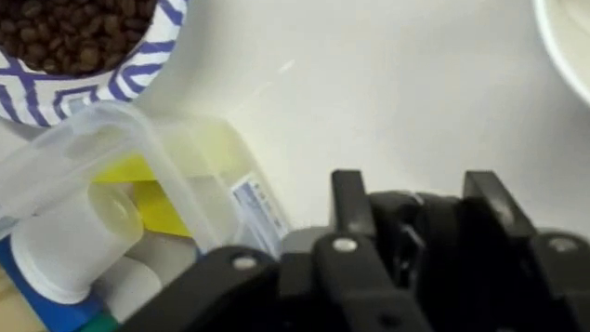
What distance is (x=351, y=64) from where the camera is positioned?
0.309 m

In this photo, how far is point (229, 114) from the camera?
0.332 m

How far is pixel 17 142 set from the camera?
0.373m

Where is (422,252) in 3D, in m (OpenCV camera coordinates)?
(0.027, 0.019, 0.148)

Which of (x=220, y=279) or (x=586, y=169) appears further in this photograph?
(x=586, y=169)

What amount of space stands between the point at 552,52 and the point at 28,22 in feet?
0.837

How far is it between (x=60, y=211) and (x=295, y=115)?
0.121 meters

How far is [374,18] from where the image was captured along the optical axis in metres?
0.301

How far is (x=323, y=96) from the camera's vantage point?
316 millimetres

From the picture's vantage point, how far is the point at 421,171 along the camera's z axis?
0.312 meters

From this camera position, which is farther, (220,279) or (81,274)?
(81,274)

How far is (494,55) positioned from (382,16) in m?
0.051

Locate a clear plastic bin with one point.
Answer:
(118, 112)

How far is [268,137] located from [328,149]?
0.100ft

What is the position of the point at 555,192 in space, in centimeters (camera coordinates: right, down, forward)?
(11.3, 1.1, 29.8)

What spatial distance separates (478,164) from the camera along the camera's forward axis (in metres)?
0.305

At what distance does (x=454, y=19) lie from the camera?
29.1cm

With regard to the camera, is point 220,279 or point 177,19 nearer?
point 220,279
